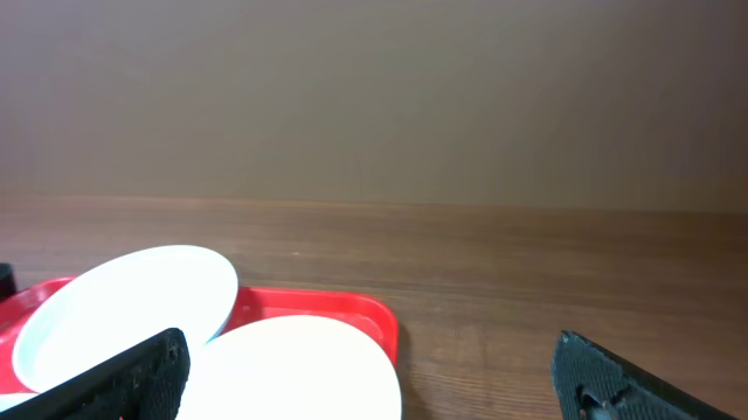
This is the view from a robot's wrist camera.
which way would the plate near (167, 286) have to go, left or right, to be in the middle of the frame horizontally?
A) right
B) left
A
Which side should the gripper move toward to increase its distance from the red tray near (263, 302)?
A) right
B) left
A
